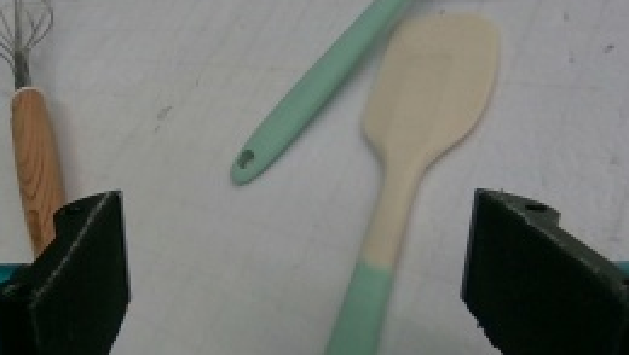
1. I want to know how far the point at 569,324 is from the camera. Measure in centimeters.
7.6 cm
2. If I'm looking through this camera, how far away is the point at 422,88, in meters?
0.190 m
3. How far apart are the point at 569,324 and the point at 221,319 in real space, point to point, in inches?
4.5 in
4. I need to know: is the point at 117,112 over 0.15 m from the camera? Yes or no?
yes
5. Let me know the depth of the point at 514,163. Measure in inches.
6.3 in
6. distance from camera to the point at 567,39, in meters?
0.179 m
